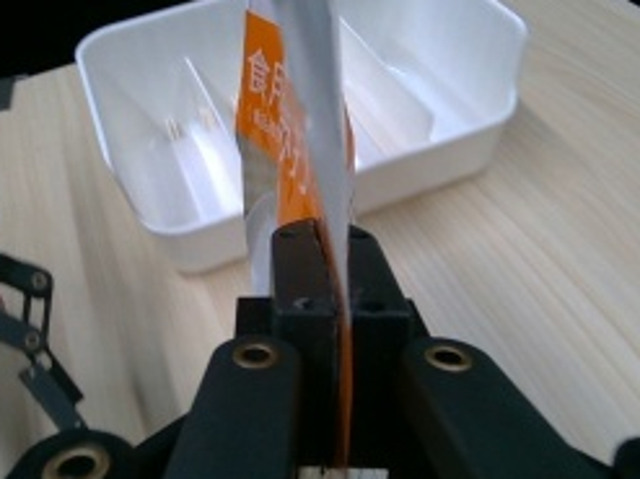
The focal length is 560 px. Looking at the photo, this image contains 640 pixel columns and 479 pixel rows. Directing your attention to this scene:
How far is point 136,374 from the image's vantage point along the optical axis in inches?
11.31

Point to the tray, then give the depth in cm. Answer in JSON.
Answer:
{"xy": [436, 78], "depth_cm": 40.4}

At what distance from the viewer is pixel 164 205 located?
35.1 centimetres

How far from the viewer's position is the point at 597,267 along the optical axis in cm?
31.9

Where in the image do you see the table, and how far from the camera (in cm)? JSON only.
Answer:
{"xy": [620, 234], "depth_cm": 33.2}

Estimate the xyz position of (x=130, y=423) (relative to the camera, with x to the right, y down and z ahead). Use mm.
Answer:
(-94, 91, 271)

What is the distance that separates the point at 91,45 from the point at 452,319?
0.26 metres

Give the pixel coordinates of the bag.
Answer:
(296,107)

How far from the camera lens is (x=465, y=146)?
1.077 ft

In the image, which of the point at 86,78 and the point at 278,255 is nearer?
the point at 278,255

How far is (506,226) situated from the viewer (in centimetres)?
33.9

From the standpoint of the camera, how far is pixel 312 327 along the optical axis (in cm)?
7.9

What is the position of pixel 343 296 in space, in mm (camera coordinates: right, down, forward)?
(3, 8, 82)

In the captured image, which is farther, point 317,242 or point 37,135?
point 37,135

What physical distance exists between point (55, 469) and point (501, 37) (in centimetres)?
33.2

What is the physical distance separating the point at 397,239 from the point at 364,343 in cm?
26.2

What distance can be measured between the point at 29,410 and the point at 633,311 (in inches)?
12.23

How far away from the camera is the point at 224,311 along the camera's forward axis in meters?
0.31

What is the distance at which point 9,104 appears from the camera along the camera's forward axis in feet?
1.42
